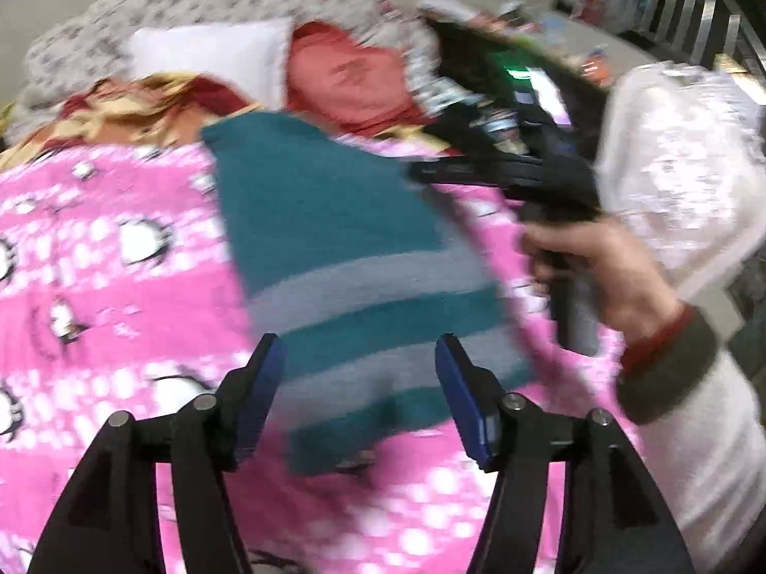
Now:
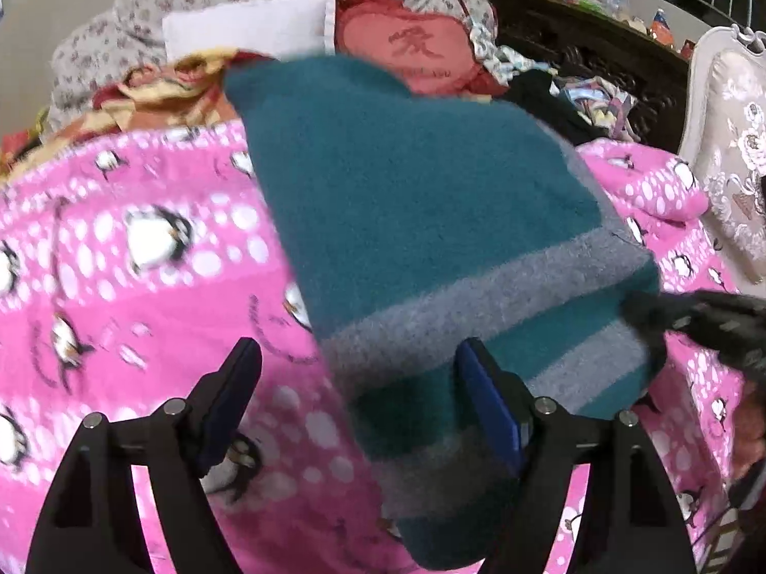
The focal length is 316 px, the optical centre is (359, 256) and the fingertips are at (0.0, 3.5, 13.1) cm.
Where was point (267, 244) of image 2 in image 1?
[229, 250]
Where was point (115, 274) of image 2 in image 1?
[109, 267]
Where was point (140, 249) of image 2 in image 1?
[130, 248]
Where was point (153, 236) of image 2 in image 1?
[143, 239]
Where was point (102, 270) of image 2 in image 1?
[97, 263]
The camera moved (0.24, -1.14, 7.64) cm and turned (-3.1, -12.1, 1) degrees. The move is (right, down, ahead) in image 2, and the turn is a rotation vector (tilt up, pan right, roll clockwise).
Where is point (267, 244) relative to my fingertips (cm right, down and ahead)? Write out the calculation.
Match in image 1: (229, 250)
Lens distortion: too large to triangulate
Estimated depth ≈ 18.8 cm
Right of the camera ≈ -5.7 cm
Down from the camera ≈ -0.8 cm
Offset = (right, down, depth) - fingertips = (-5.7, -0.8, 18.8) - (0.0, 3.5, 13.1) = (-5.7, -4.3, 5.7) cm
Would the fingertips close on that exact spot? no
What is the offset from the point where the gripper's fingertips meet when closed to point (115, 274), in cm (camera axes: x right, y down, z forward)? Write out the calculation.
Match in image 1: (109, 267)
Lens distortion: too large to triangulate
Estimated depth ≈ 16.2 cm
Right of the camera ≈ -16.1 cm
Down from the camera ≈ 1.1 cm
Offset = (right, down, depth) - fingertips = (-16.1, 1.1, 16.2) - (0.0, 3.5, 13.1) = (-16.1, -2.4, 3.1) cm
Would the fingertips close on that exact spot? no
